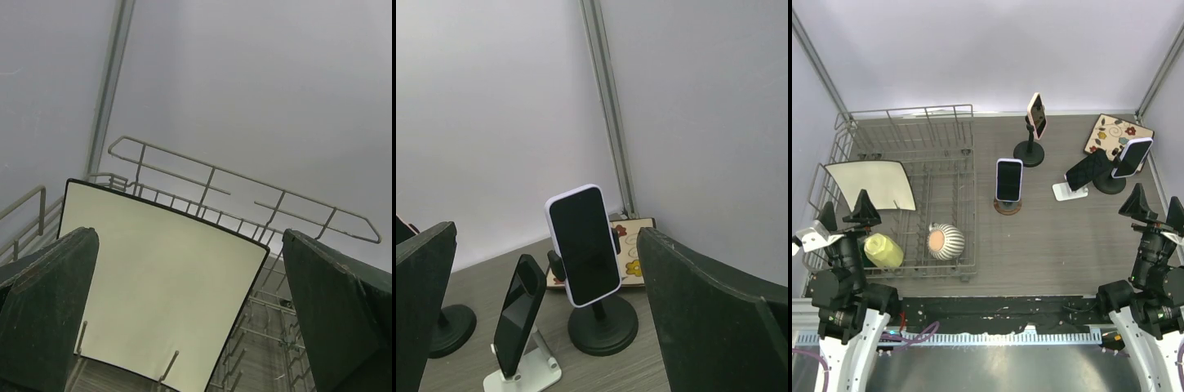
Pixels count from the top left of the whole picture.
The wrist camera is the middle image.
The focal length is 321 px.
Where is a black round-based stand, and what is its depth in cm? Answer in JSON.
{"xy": [602, 326], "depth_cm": 48.6}
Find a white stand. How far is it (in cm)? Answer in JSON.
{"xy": [525, 377], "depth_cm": 46.0}
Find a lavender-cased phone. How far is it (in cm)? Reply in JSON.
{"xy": [585, 245], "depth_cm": 38.5}
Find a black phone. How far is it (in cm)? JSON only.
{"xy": [519, 314], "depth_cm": 40.2}
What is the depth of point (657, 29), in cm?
46.4
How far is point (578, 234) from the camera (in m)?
0.38
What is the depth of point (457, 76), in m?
0.65
